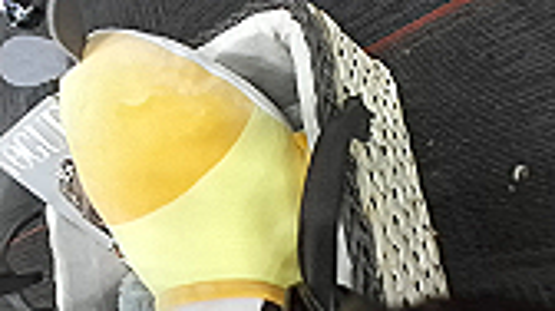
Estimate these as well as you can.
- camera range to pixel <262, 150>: 6.9 in
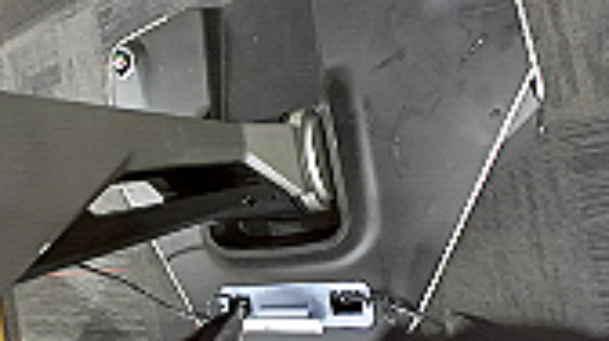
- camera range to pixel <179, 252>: 19.8 in
